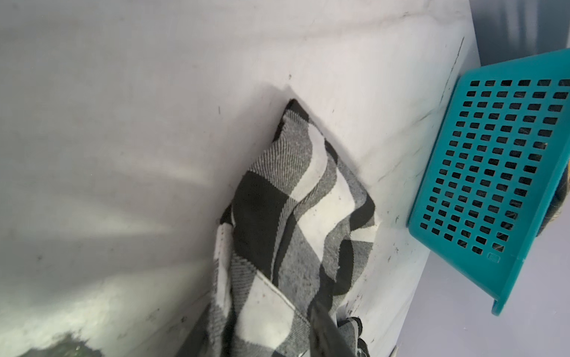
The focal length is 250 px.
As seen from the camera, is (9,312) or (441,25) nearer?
(9,312)

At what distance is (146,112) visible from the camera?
0.08 metres

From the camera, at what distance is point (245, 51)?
97 mm

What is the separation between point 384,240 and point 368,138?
0.14m

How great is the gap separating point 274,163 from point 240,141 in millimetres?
17

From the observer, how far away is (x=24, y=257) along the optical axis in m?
0.07

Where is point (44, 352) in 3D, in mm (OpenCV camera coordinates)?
(-77, 52, 76)

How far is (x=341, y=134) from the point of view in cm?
16.3

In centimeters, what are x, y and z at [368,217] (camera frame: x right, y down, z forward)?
(5.7, 2.5, 17.9)

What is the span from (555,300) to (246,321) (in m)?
0.62

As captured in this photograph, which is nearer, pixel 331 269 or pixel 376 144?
pixel 331 269

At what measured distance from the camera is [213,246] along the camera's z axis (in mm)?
114

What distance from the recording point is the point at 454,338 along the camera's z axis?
0.53 meters

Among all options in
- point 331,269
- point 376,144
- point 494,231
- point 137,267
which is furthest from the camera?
point 494,231

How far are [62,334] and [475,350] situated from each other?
26.56 inches

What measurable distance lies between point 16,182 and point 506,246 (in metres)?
0.34

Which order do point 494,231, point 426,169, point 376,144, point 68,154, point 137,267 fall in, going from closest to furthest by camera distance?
point 68,154, point 137,267, point 376,144, point 494,231, point 426,169

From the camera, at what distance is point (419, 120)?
0.26 metres

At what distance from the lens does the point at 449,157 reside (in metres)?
0.30

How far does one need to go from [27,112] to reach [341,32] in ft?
0.44

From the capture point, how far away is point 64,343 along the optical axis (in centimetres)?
7.9

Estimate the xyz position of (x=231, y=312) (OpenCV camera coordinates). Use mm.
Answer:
(-19, 43, 86)

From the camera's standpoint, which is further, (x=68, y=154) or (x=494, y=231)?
(x=494, y=231)
